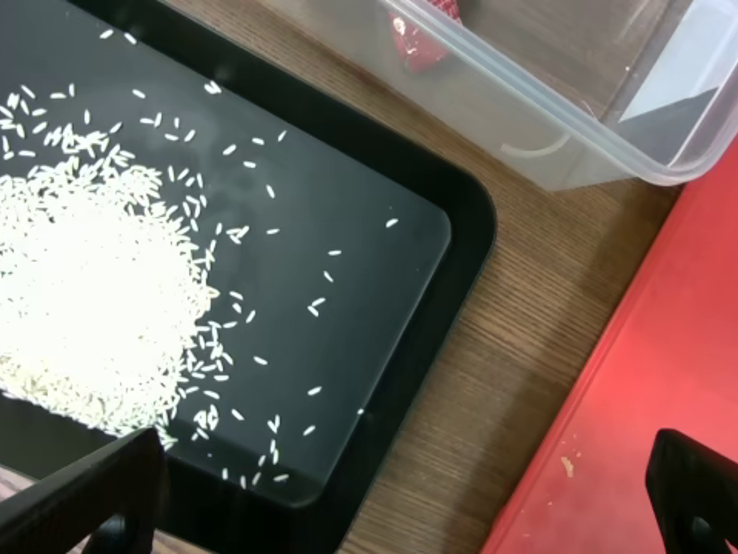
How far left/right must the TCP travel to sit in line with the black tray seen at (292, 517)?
56 mm left

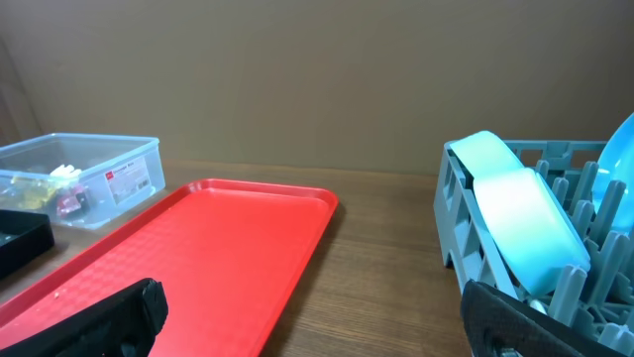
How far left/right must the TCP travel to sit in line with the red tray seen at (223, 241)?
129 mm left

